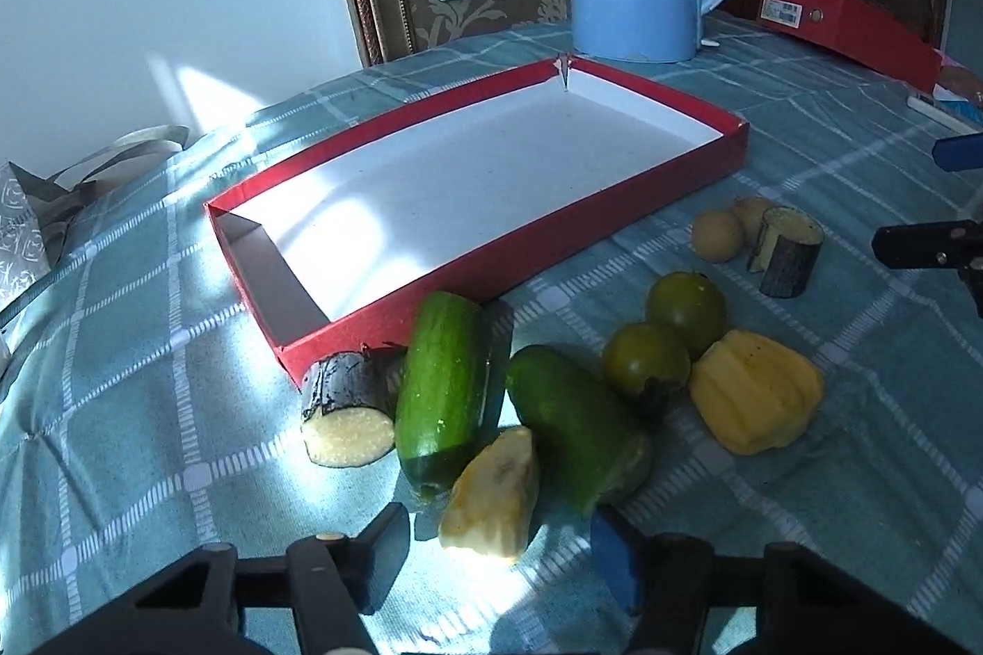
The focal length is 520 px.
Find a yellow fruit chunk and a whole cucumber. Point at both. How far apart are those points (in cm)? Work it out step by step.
Yellow fruit chunk: at (754, 389), depth ≈ 17.2 cm
Whole cucumber: at (595, 452), depth ≈ 15.7 cm
Gap in the image plane ≈ 6.5 cm
Depth gap = 17.2 - 15.7 = 1.5 cm
Distance = sqrt(gap in the image plane^2 + depth gap^2) = sqrt(6.5^2 + 1.5^2) = 6.7 cm
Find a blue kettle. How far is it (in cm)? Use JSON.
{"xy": [638, 0], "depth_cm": 42.4}
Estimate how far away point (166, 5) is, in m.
0.43
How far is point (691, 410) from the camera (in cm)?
19.3
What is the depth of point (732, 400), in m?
0.18
